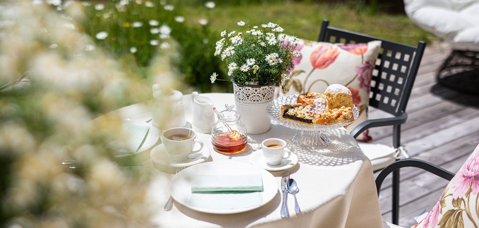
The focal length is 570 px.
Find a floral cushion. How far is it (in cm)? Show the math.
Pixel: (335, 71)
Edges: (293, 62), (370, 78)
Apparent size = sqrt((370 - 293)**2 + (78 - 62)**2) = 79 px
Actual size ~ 32.0 cm
Distance = focal length * actual size / apparent size = 570 * 32.0 / 79 = 230.9 cm
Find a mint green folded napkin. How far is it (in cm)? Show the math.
Pixel: (226, 191)
Edges: (191, 192), (262, 190)
Apparent size = sqrt((262 - 191)**2 + (192 - 190)**2) = 71 px
Actual size ~ 18.3 cm
Distance = focal length * actual size / apparent size = 570 * 18.3 / 71 = 146.9 cm
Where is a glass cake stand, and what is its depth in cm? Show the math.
Pixel: (306, 131)
Edges: (266, 109), (329, 138)
Apparent size = sqrt((329 - 266)**2 + (138 - 109)**2) = 69 px
Actual size ~ 21.7 cm
Distance = focal length * actual size / apparent size = 570 * 21.7 / 69 = 179.3 cm
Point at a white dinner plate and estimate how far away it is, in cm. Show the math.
Pixel: (220, 168)
Edges: (170, 184), (277, 182)
Apparent size = sqrt((277 - 170)**2 + (184 - 182)**2) = 107 px
Actual size ~ 27.7 cm
Distance = focal length * actual size / apparent size = 570 * 27.7 / 107 = 147.6 cm
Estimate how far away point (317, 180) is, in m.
1.574
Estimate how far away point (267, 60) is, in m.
1.690
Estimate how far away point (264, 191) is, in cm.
149.5
